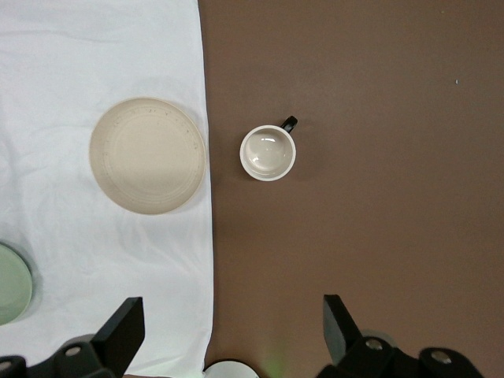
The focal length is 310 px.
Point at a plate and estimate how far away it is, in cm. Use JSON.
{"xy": [146, 147], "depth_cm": 60.0}
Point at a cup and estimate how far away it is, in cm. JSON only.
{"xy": [268, 147], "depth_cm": 60.5}
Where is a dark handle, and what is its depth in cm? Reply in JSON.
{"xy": [289, 124], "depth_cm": 57.2}
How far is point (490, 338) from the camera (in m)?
0.68
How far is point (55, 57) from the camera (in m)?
0.57
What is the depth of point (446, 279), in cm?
65.2
